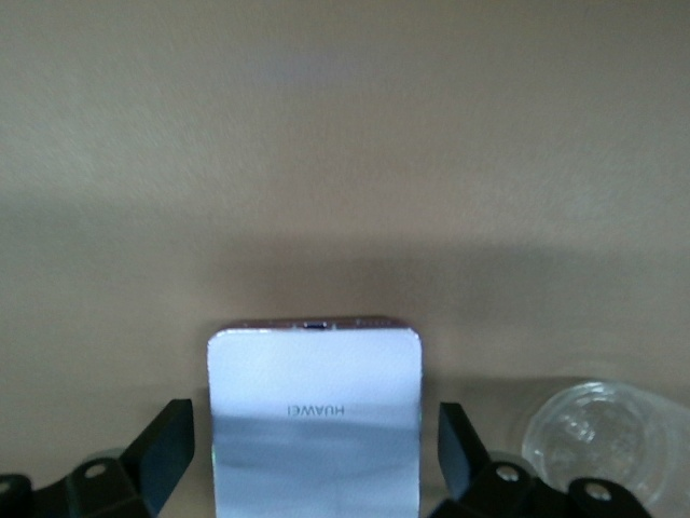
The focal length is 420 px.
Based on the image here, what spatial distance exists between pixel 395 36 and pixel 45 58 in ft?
0.404

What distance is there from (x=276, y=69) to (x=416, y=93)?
5.2cm

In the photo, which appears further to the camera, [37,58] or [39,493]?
[37,58]

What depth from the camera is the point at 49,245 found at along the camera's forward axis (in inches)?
5.91

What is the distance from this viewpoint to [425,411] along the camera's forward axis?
16.5 cm

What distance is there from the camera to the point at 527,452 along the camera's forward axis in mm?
168

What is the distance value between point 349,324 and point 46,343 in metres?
0.113

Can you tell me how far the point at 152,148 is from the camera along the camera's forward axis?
0.149 meters

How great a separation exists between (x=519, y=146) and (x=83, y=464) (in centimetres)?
17.2

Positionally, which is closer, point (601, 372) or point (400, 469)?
point (400, 469)

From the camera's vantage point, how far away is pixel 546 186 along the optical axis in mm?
159

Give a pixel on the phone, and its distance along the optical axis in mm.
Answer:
(314, 422), 143 mm

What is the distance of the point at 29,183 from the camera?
0.148 metres

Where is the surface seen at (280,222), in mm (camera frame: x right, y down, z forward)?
(-25, -14, 154)

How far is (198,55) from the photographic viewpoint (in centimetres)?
14.7

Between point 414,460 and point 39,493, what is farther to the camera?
point 414,460

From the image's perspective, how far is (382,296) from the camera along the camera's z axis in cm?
15.9

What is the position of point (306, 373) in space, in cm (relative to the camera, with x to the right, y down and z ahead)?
(-1.4, 3.8, 14.1)
